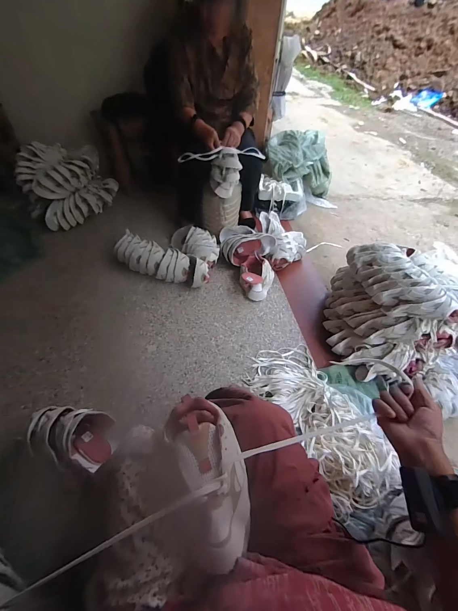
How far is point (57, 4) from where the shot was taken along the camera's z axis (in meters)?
1.484

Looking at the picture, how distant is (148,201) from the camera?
5.391ft

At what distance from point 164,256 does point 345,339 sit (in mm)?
860

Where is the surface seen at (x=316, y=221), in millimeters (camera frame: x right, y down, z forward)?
(536, -514, 1647)

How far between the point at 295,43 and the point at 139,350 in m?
2.046

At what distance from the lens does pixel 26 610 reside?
1.943 ft

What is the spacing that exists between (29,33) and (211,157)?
1416mm

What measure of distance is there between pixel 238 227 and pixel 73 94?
143.8 cm

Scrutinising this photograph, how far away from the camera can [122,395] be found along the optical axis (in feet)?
3.194

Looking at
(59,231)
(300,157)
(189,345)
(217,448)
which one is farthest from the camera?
(300,157)

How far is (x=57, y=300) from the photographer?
3.995 feet

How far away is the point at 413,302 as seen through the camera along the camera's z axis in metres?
0.846

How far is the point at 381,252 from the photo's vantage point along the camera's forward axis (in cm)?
97.9

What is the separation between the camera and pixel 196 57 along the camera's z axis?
1.173 metres

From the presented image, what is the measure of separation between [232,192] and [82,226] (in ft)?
2.887

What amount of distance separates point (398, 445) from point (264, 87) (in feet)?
7.078

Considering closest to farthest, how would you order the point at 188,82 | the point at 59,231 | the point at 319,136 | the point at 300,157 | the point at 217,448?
the point at 217,448 → the point at 188,82 → the point at 59,231 → the point at 300,157 → the point at 319,136

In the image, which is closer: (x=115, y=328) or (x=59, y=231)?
(x=115, y=328)

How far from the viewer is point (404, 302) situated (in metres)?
0.881

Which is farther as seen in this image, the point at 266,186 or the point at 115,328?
the point at 266,186

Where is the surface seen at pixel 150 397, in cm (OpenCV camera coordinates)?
(-28.1, 33.0, 96.6)

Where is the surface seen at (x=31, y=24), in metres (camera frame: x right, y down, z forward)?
(-1.107, -1.573, 1.506)

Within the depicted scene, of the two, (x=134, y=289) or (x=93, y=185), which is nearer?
(x=134, y=289)
